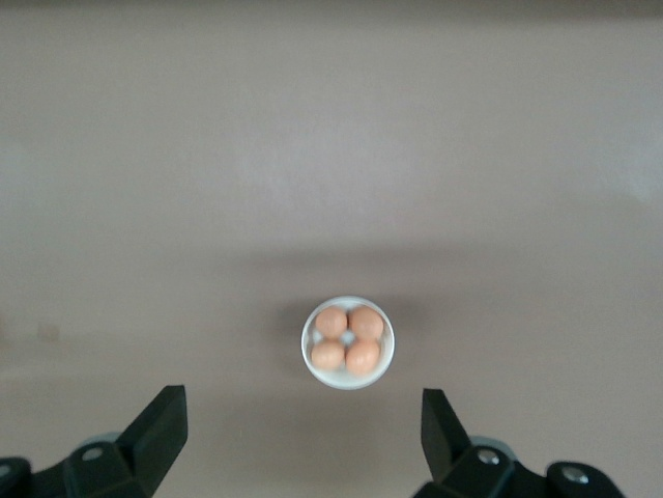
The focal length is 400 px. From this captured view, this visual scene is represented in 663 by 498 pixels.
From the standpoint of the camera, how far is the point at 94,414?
56.9cm

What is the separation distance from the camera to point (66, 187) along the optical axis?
0.531m

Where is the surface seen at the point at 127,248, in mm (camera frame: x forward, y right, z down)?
(544, -281, -3)

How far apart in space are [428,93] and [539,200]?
8.35 inches

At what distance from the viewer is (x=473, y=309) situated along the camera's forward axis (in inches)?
22.37

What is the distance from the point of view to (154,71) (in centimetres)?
51.7

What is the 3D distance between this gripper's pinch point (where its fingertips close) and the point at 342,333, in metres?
0.361

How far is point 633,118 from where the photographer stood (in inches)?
21.34

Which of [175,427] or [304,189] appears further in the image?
[304,189]

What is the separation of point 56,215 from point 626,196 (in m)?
0.783

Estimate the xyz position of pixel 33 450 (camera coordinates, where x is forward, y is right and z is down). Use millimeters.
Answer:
(572, -432, 288)

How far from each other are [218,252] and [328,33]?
1.062ft

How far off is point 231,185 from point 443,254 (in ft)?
1.002

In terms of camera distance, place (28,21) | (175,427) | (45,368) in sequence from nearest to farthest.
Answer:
(175,427) → (28,21) → (45,368)

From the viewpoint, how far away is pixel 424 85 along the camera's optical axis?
1.737ft

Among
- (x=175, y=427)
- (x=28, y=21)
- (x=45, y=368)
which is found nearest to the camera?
(x=175, y=427)

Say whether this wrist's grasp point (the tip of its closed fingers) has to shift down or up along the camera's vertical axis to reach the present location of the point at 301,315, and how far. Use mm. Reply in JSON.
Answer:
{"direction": "down", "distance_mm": 31}

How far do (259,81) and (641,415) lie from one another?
2.399ft

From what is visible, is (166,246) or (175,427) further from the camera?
(166,246)

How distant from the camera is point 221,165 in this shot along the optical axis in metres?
0.534

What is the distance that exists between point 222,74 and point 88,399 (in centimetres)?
49.0

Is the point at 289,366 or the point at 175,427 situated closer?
the point at 175,427

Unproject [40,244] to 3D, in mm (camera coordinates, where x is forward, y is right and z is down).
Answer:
(539, -398, -9)

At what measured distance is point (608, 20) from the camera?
527 mm

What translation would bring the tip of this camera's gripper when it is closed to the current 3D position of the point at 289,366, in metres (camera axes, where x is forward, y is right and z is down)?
(0.406, -0.053, 0.105)

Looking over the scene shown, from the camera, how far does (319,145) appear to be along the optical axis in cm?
53.5

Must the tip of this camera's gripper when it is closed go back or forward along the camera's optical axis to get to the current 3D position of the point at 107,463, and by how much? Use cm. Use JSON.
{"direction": "back", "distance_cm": 6.0}
